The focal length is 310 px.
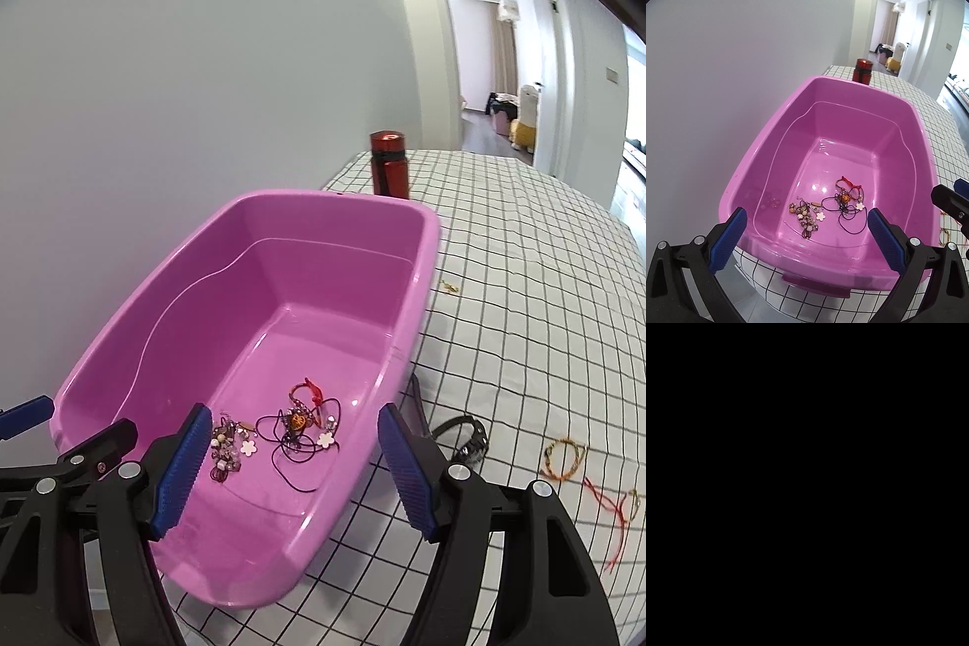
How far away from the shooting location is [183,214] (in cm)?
38.4

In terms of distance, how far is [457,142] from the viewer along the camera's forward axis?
174.6cm

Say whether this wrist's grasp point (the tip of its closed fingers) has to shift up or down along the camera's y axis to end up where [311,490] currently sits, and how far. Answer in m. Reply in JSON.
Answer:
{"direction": "down", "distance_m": 0.134}

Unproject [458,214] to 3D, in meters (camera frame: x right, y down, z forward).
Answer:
(0.296, -0.237, 0.587)

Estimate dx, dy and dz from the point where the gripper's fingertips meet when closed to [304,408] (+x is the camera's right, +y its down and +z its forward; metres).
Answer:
(-0.010, 0.056, 0.222)

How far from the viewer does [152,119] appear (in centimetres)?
28.0

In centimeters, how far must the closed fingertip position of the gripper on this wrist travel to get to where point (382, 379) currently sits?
5.9

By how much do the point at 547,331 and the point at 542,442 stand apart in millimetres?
177

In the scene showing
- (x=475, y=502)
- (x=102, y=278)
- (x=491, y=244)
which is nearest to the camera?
(x=475, y=502)

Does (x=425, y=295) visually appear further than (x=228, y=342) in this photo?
No

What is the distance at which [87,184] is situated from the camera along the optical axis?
23.8 centimetres

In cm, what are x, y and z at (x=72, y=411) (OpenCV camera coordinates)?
(-22.1, 7.7, 19.4)

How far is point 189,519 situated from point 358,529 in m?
0.19

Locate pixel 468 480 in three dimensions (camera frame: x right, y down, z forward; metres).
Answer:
(0.042, 0.043, 0.070)

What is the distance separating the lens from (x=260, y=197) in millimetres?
347

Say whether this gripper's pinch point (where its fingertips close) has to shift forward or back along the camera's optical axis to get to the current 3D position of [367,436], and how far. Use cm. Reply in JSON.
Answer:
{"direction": "forward", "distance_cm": 1.9}

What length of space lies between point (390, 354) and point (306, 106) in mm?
639

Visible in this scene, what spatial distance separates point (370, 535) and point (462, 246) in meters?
0.49

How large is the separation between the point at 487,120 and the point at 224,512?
5633 mm

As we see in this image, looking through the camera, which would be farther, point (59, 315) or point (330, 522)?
point (59, 315)

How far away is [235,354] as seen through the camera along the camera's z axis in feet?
1.33

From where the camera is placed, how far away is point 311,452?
319 mm

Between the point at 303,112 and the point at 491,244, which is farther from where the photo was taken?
the point at 303,112

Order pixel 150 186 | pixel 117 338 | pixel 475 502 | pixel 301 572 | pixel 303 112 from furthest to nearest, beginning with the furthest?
pixel 303 112
pixel 150 186
pixel 117 338
pixel 301 572
pixel 475 502

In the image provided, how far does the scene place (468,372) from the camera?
14.07 inches

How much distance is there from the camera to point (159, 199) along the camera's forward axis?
33.8 centimetres

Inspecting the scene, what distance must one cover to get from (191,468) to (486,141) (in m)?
4.16
